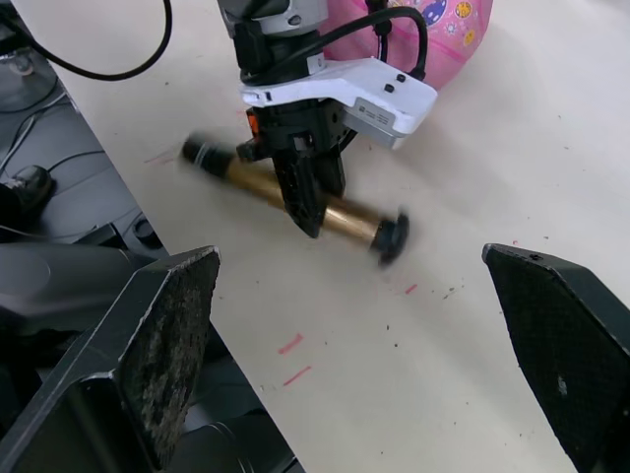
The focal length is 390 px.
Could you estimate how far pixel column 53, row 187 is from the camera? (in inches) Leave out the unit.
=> 44.1
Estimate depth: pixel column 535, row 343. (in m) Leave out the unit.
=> 0.080
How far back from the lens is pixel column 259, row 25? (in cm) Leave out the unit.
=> 21.3
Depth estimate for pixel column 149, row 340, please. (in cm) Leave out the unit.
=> 6.3
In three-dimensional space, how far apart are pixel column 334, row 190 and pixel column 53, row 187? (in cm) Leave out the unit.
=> 114.4
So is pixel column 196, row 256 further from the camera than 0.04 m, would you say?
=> Yes
